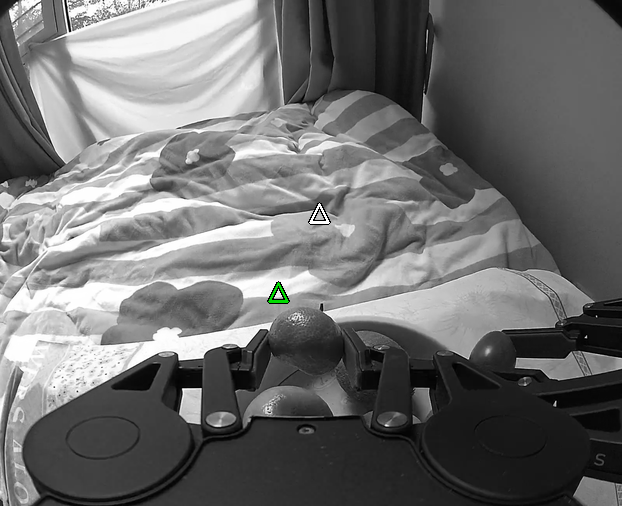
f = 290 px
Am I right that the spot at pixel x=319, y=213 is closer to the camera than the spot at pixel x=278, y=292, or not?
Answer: no
